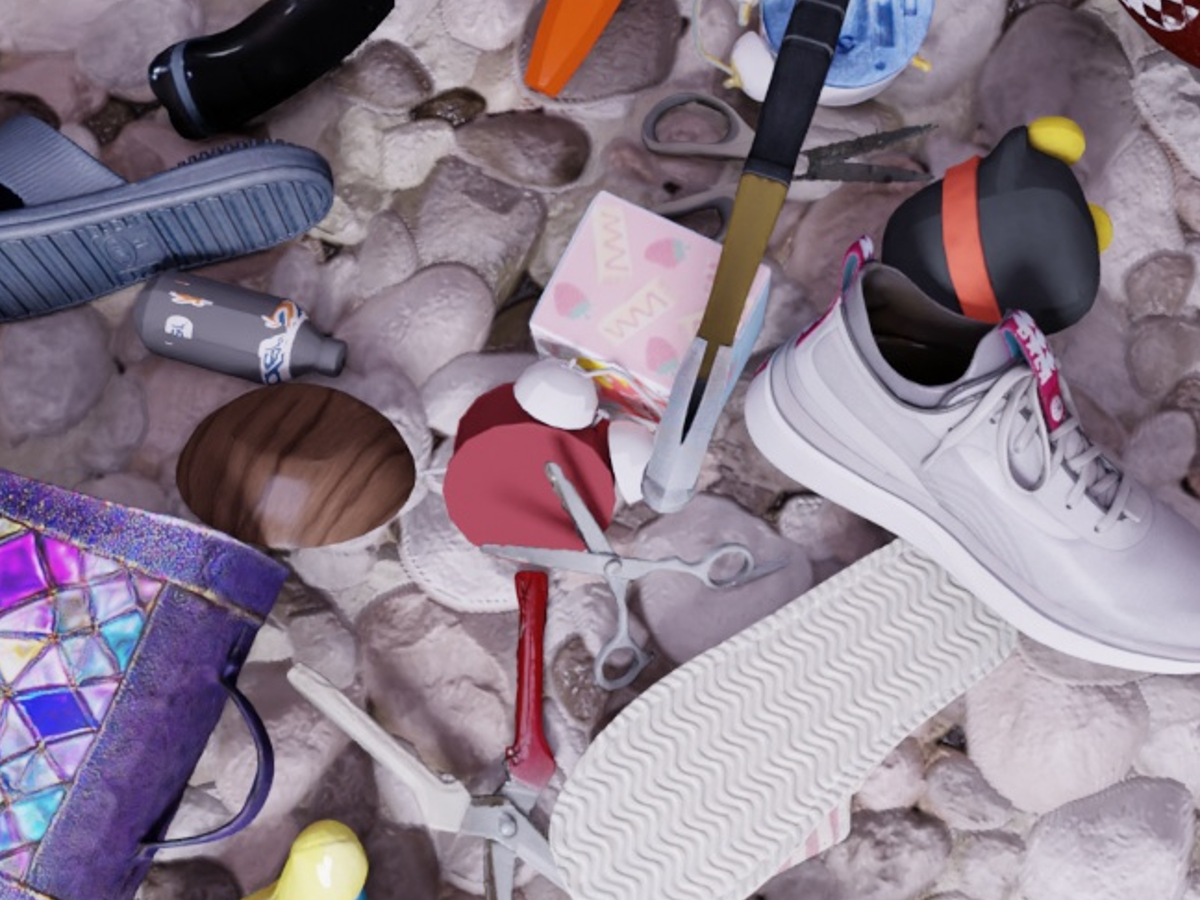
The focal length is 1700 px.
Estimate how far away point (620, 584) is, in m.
0.816
